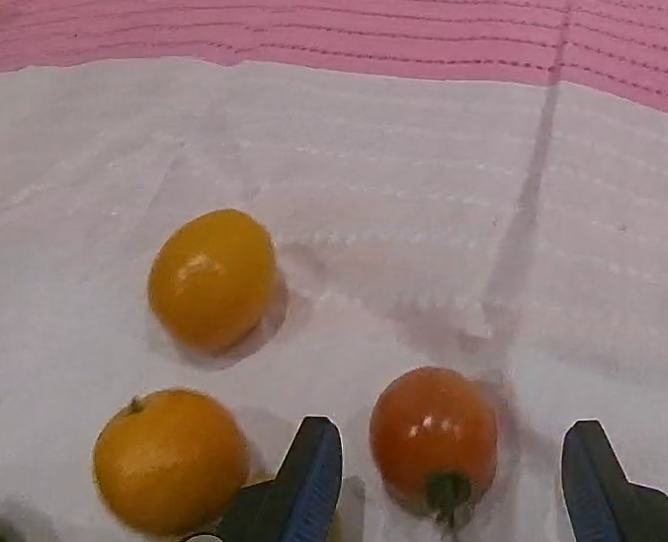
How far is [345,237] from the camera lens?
0.195 m

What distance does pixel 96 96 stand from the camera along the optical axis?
0.932 feet

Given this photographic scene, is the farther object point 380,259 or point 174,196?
point 174,196

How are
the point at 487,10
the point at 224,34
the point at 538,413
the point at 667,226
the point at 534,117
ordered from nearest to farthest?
the point at 538,413
the point at 667,226
the point at 534,117
the point at 487,10
the point at 224,34

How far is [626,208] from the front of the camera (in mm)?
182

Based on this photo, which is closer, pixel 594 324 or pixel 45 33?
pixel 594 324

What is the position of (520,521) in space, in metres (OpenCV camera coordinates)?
(0.042, 0.059, 0.130)

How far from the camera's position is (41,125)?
0.278m

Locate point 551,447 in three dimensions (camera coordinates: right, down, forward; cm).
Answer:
(5.2, 4.4, 13.8)

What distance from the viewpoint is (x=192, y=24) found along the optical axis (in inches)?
12.32

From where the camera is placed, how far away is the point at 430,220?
19.3cm

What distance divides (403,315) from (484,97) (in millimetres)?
107

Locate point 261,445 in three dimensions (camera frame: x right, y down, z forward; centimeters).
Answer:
(-2.0, 4.6, 15.7)

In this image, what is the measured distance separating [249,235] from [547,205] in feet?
0.311

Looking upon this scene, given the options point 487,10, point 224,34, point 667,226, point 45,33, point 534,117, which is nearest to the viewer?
point 667,226

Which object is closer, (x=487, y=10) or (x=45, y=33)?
(x=487, y=10)

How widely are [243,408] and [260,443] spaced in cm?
1.2

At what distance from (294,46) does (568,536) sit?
0.786 feet

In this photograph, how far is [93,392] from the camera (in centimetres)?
17.6

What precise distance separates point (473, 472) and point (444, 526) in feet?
0.073

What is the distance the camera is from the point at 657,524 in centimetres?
7.6

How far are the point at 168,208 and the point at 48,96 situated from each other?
14.0cm

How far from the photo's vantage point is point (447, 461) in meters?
0.121
